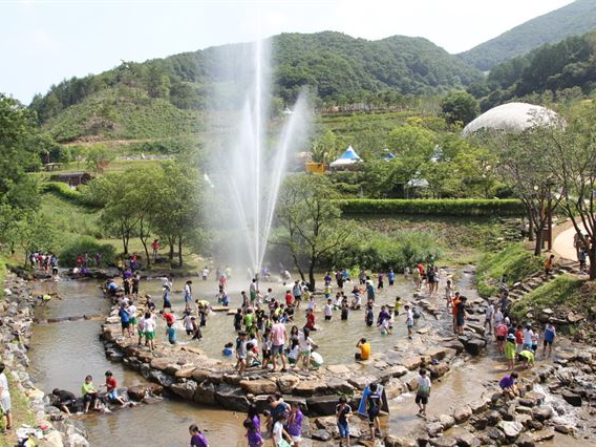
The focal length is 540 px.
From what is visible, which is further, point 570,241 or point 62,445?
point 570,241

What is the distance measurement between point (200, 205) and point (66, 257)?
36.7ft

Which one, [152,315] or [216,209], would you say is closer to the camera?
[152,315]

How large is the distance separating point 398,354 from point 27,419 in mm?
10843

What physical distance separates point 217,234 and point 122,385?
2028 centimetres

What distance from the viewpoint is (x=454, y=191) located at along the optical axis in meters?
46.4

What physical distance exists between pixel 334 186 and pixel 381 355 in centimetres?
3489

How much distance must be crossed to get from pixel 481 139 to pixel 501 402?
43.8 metres

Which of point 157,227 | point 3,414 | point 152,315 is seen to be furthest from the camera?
point 157,227

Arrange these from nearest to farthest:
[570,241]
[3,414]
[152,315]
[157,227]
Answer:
1. [3,414]
2. [152,315]
3. [570,241]
4. [157,227]

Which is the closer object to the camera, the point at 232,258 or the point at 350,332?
the point at 350,332

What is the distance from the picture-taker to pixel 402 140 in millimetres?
57010

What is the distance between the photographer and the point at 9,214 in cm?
2703

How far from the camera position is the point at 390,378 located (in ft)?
51.6

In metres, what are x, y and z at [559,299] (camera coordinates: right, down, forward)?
(10.30, 2.99, 21.32)

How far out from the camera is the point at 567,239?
3032cm

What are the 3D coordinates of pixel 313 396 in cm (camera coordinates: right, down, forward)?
(41, 464, 1441)

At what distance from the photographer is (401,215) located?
4342 centimetres

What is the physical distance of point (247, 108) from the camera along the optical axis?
97.2 ft

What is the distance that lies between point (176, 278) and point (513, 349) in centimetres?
2145

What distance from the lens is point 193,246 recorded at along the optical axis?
35.4 metres

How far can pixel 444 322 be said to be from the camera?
2259 cm

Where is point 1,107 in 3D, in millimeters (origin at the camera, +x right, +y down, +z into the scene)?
(-20683, -8090, 37005)
